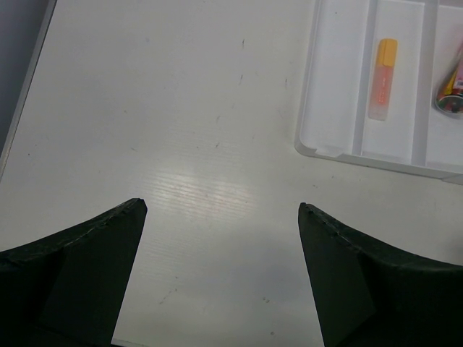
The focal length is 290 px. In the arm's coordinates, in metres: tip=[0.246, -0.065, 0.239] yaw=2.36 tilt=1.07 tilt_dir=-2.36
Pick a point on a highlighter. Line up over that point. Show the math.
Highlighter: pixel (381, 86)
Going straight down, the gripper lands at: (225, 222)
Gap right in the image ≈ 0.214 m
Gap up in the image ≈ 0.187 m
Image right, in the arm's axes = (cos(yaw), sin(yaw)) = (cos(2.36), sin(2.36)) = (-0.710, 0.704)
Image up, in the arm's axes = (-sin(yaw), cos(yaw)) = (-0.704, -0.710)
Move = gap right × image right + gap up × image up = 0.214 × (-0.710, 0.704) + 0.187 × (-0.704, -0.710) = (-0.284, 0.018) m
New position = tip + move = (0.246, -0.065) + (-0.284, 0.018) = (-0.038, -0.047) m
Distance to move = √((-0.284)² + 0.018²) = 0.285 m
Lined up to begin with (within 0.02 m)? 0.285 ≥ 0.02, so no
